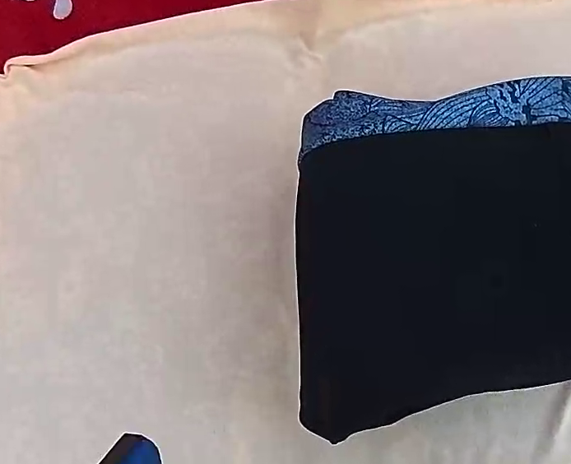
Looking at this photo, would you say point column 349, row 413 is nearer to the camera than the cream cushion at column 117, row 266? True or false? True
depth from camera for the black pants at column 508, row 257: As far as I can tell, the black pants at column 508, row 257 are 26.3 centimetres from the camera.
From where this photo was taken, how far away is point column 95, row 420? The range from the camera to point column 95, row 420 is 37.3 centimetres.
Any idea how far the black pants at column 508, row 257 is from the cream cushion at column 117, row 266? The straight-line distance between the black pants at column 508, row 257 and the cream cushion at column 117, row 266 is 29.9 centimetres.
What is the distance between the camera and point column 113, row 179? In this image, the depth of point column 113, row 179 is roughly 43.7 centimetres.
